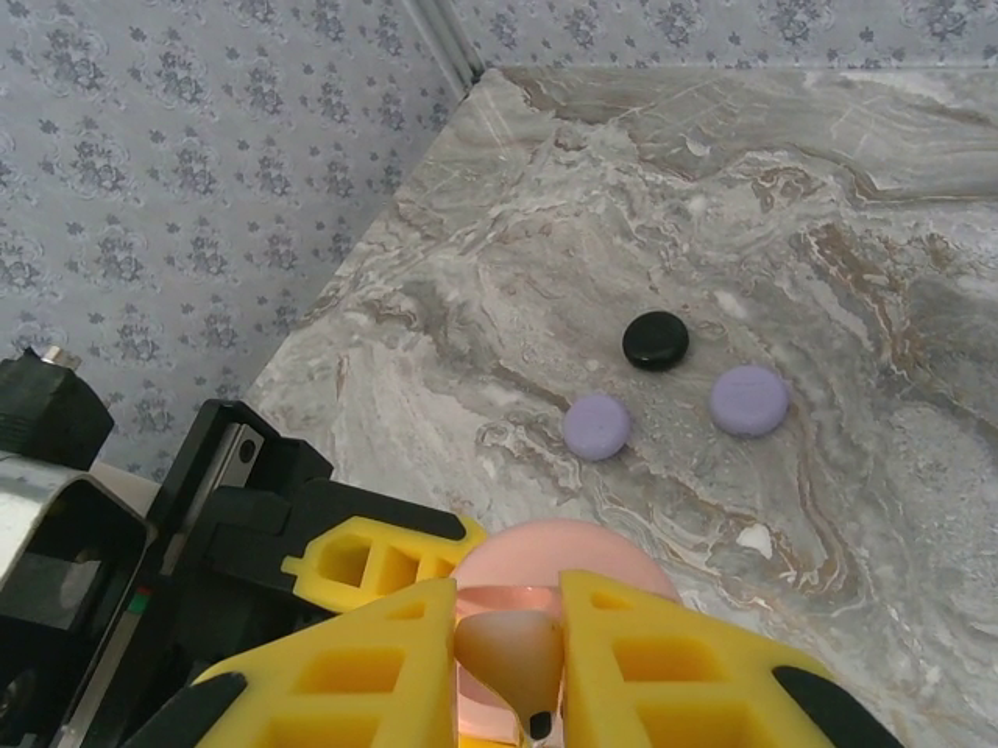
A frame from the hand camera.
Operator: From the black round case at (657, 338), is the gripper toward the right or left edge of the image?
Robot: left
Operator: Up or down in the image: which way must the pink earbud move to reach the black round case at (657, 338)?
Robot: up
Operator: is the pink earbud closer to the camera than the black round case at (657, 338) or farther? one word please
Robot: closer
